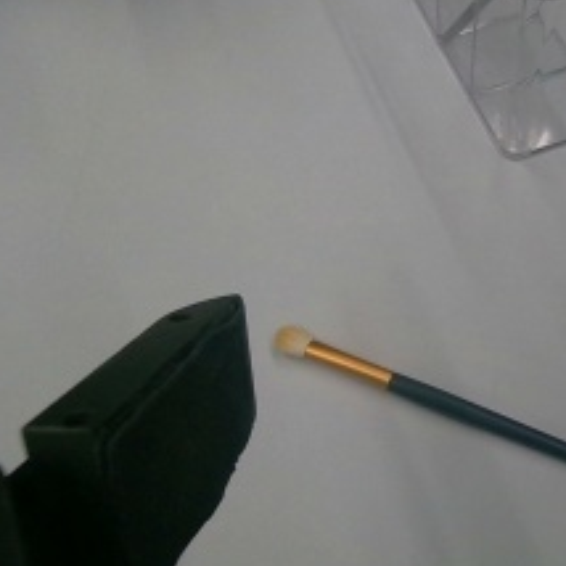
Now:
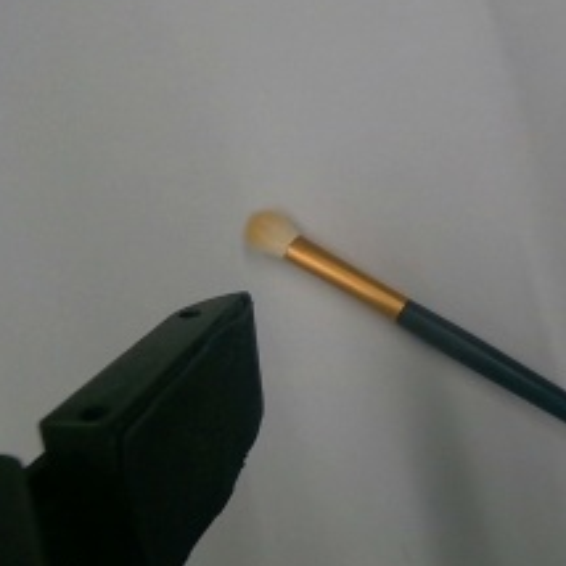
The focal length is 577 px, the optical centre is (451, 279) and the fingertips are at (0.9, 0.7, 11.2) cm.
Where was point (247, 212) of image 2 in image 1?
[274, 328]
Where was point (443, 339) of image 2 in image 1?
[424, 397]
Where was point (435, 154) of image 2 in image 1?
[403, 277]
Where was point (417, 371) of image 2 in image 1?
[405, 425]
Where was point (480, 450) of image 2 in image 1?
[460, 477]
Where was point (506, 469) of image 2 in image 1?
[482, 488]
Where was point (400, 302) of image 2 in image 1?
[388, 375]
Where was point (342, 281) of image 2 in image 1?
[346, 365]
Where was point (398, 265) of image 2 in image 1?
[385, 355]
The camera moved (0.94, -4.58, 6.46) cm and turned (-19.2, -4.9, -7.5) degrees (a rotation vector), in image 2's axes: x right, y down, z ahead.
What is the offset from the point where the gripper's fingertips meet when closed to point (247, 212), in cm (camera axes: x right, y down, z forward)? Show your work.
In image 1: (274, 328)
Lens distortion: small
With the camera's turn undone = (274, 328) rotated by (19.2, 4.9, 7.5) degrees = (330, 112)
Disparity in y = 112 - 212 = -100 px
Pixels from centre = 112 - 279 = -167 px
Depth = (focal length · move down - pixels from centre · move ahead) / disparity = (577 · (-4.58) - (-167) · 6.46) / (-100) = (-2642.66 - (-1078.82)) / (-100) = -1563.84 / (-100) = 15.6 cm
Right of the camera = (x - centre x) · depth / focal length = (247 - 451) · 15.6 / 577 = -5.5 cm
Down from the camera = (y - centre y) · depth / focal length = (212 - 279) · 15.6 / 577 = -1.8 cm
Offset = (right, down, depth) - fingertips = (-5.5, -1.8, 15.6) - (0.9, 0.7, 11.2) = (-6.4, -2.5, 4.4) cm
Is that point where the fingertips would close? no
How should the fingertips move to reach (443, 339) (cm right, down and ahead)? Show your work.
In image 1: (424, 397)
Lens distortion: small
With the camera's turn undone = (424, 397) rotated by (19.2, 4.9, 7.5) degrees = (471, 201)
Disparity in y = 201 - 339 = -138 px
Pixels from centre = 201 - 279 = -78 px
Depth = (focal length · move down - pixels from centre · move ahead) / disparity = (577 · (-4.58) - (-78) · 6.46) / (-138) = (-2642.66 - (-503.88)) / (-138) = -2138.78 / (-138) = 15.5 cm
Right of the camera = (x - centre x) · depth / focal length = (443 - 451) · 15.5 / 577 = -0.2 cm
Down from the camera = (y - centre y) · depth / focal length = (339 - 279) · 15.5 / 577 = 1.6 cm
Offset = (right, down, depth) - fingertips = (-0.2, 1.6, 15.5) - (0.9, 0.7, 11.2) = (-1.1, 0.9, 4.3) cm
Is that point where the fingertips would close? no
